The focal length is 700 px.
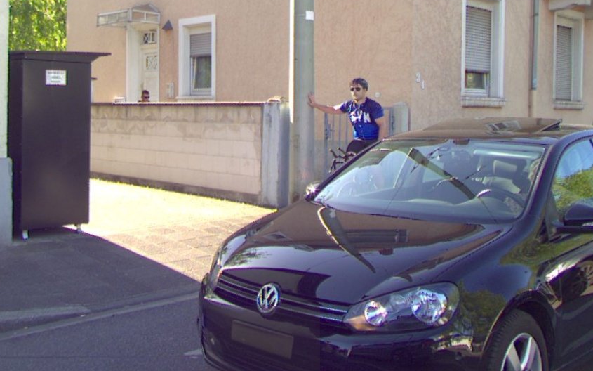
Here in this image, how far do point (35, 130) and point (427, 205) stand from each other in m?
4.07

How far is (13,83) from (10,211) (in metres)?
1.31

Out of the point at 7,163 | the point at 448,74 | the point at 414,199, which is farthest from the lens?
the point at 448,74

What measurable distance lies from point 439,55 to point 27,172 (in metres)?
8.33

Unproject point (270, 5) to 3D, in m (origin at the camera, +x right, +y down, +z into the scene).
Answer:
(-0.54, -3.62, 14.49)

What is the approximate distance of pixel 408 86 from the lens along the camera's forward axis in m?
12.6

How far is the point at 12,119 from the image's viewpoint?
715 cm

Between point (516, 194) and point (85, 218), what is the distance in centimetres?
535

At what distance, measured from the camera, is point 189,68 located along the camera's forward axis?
16593 millimetres

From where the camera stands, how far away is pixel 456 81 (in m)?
13.6

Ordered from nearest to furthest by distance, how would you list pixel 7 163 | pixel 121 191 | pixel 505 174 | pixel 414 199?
pixel 414 199
pixel 505 174
pixel 7 163
pixel 121 191

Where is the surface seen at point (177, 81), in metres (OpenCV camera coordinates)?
(-2.91, -2.41, 16.64)

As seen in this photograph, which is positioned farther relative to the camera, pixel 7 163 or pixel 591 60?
pixel 591 60

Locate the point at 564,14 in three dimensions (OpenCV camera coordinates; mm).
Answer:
(6267, -3932, 17477)

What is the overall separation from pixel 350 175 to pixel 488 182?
1127mm

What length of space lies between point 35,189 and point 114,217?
5.12 ft

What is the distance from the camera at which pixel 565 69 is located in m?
17.8

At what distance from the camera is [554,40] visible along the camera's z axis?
658 inches

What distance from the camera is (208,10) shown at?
15.7 m

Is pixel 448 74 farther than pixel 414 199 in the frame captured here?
Yes

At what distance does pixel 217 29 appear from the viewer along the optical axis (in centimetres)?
1556

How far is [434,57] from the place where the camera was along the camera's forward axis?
12951 mm

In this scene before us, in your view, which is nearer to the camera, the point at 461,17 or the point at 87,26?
the point at 461,17
